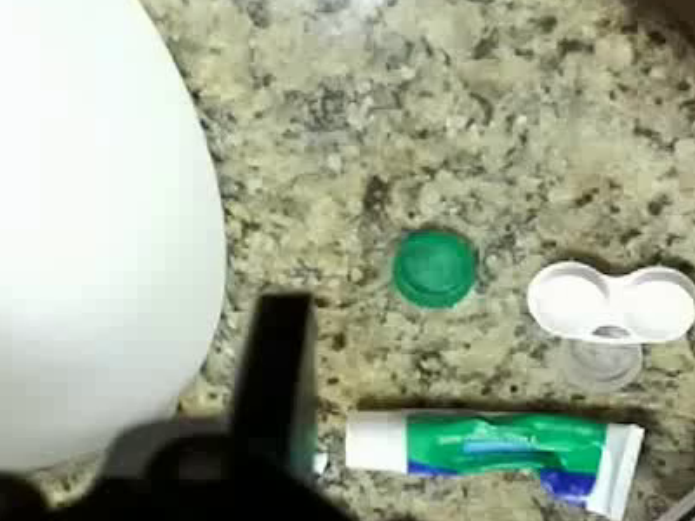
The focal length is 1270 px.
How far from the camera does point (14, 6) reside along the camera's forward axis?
18.41 inches

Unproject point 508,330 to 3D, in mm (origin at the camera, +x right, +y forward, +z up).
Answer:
(64, 501, -27)

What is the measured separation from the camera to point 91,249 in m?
0.521

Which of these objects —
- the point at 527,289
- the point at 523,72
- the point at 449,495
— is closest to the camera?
the point at 523,72

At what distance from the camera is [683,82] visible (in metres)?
0.431

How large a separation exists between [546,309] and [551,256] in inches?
0.84

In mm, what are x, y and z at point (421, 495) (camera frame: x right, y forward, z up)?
(33, 558, -102)

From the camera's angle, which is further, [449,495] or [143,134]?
[449,495]

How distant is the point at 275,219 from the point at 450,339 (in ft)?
0.279

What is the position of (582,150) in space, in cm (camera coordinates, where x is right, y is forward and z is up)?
(8.5, 45.1, 4.0)

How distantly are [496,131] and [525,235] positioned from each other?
0.045 metres

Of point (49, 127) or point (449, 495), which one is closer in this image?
point (49, 127)

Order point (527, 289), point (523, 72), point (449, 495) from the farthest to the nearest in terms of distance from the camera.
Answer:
1. point (449, 495)
2. point (527, 289)
3. point (523, 72)

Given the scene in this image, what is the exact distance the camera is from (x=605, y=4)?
420 millimetres

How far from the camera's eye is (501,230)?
476mm

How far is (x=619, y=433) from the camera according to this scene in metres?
0.504

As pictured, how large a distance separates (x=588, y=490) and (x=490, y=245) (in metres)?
0.116

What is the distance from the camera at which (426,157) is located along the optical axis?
0.464 metres

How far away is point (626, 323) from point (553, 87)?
0.325ft

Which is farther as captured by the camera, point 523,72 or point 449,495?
point 449,495

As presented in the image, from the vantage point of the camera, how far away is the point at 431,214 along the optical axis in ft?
1.566

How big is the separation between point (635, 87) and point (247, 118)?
14.0 cm

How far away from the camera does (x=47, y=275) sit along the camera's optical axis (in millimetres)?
537
